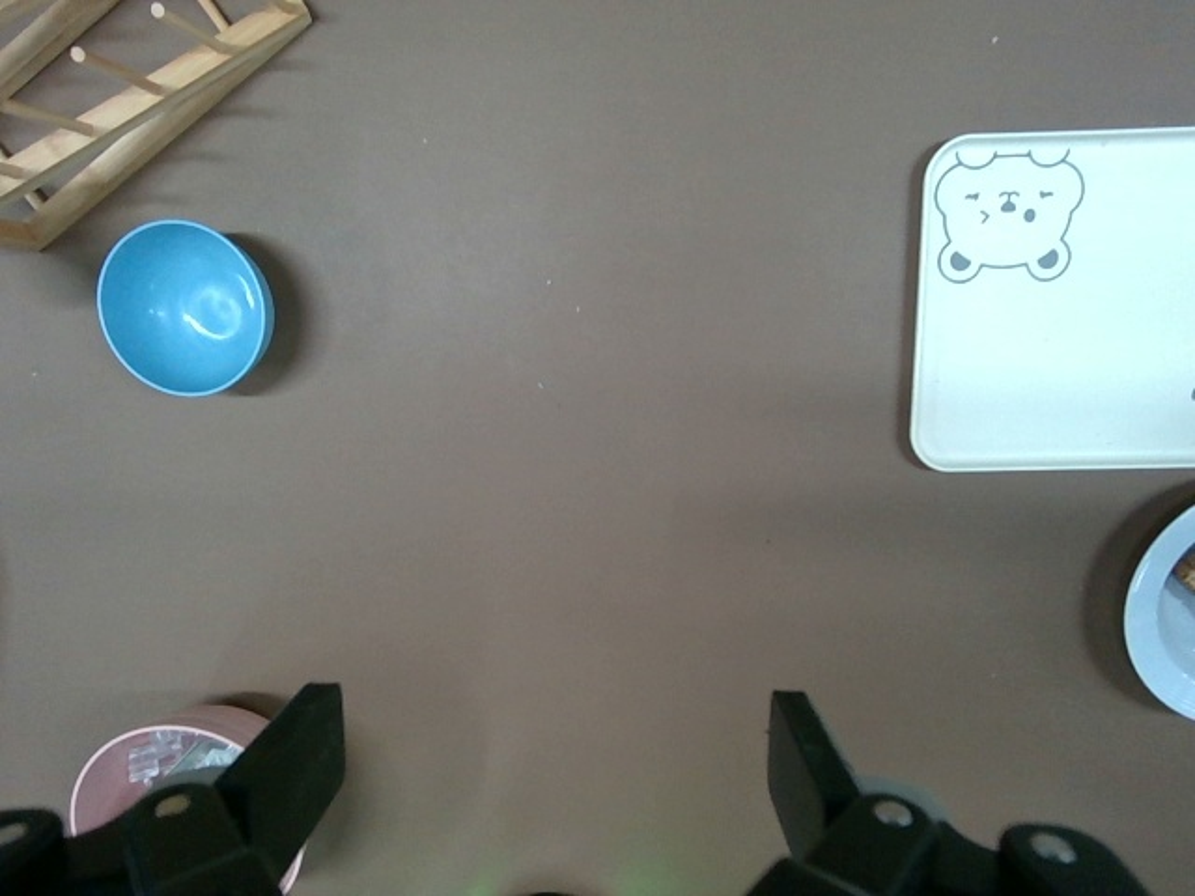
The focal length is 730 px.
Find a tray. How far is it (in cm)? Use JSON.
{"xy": [1055, 280], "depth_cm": 58.1}
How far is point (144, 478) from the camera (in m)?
0.641
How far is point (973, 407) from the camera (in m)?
0.602
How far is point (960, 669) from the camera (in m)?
0.648
